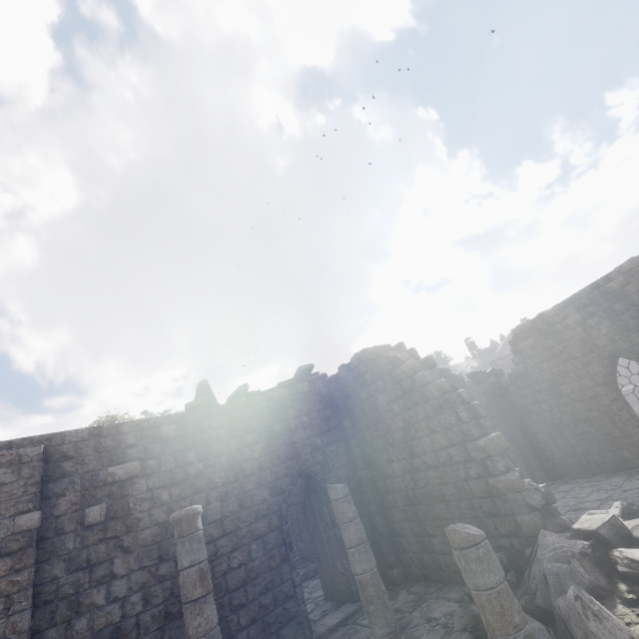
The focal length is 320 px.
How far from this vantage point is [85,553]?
7473 millimetres

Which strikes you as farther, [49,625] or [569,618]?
[49,625]

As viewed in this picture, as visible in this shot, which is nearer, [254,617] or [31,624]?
[31,624]

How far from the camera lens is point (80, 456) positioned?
27.4 ft

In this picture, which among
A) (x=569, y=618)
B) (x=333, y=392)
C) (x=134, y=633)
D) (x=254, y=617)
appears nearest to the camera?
(x=569, y=618)

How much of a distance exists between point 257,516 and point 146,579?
2.93 m

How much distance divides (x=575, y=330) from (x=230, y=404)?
1465 centimetres

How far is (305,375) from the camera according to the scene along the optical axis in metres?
12.8

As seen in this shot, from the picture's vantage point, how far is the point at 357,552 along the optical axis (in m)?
7.24

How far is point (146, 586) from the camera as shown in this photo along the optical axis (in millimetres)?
7629

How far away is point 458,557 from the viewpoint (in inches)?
190

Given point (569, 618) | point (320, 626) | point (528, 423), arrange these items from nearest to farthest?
point (569, 618)
point (320, 626)
point (528, 423)

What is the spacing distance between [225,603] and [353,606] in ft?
12.4

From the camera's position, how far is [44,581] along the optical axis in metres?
6.98

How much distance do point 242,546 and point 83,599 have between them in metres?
3.57

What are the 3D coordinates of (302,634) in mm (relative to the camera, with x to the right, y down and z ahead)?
(-460, 8296, 8414)

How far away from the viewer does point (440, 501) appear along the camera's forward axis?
8672mm

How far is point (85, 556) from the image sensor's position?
745cm

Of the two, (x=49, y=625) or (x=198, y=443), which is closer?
(x=49, y=625)

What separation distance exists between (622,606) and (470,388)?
12.1m

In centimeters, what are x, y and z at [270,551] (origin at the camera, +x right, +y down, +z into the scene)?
(-141, 660, 909)

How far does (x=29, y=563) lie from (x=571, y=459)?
18983 millimetres

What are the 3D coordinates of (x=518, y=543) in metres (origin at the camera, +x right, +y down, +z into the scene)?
(4.38, 4.93, 7.03)
